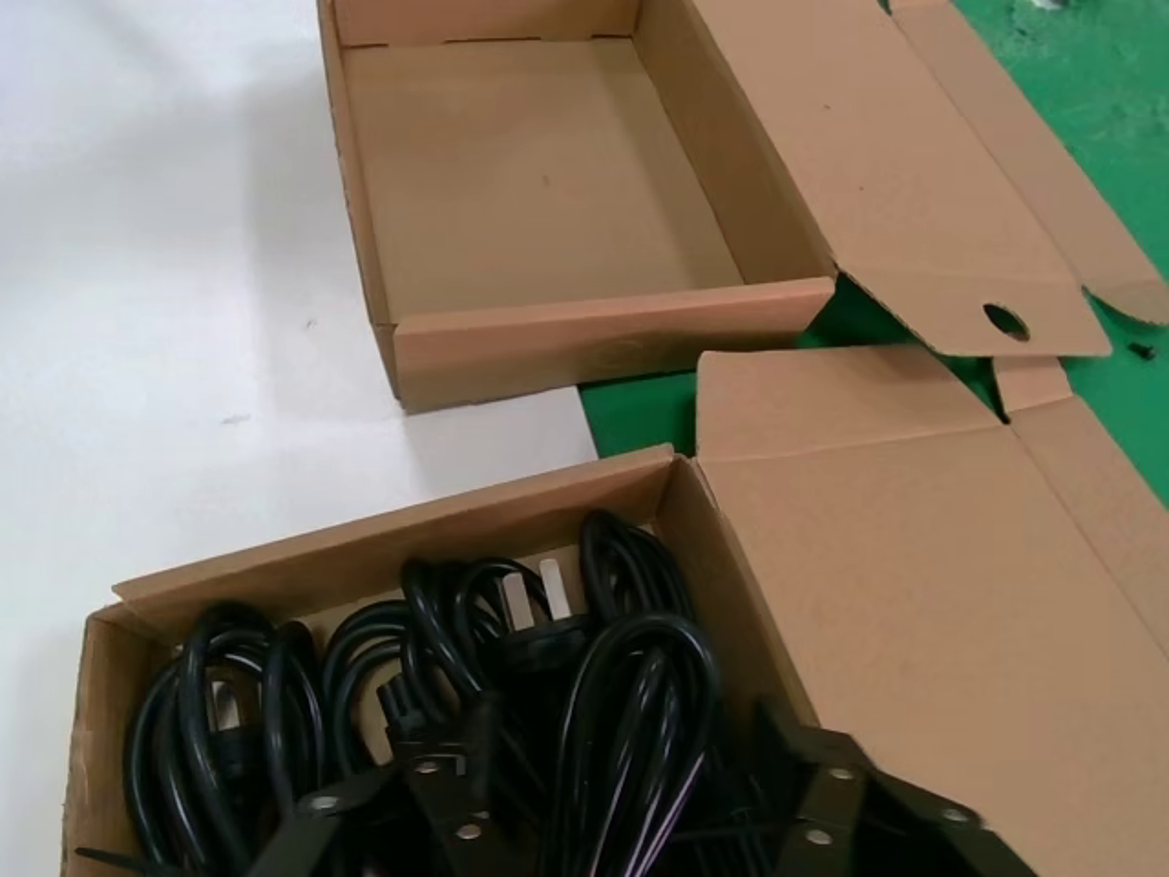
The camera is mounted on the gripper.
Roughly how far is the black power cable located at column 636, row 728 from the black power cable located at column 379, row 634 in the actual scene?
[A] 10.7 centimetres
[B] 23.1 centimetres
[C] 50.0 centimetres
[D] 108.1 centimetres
[A]
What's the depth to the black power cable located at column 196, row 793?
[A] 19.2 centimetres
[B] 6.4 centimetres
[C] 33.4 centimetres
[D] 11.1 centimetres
[A]
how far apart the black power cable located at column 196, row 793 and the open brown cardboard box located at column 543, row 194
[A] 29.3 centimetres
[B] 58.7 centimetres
[A]
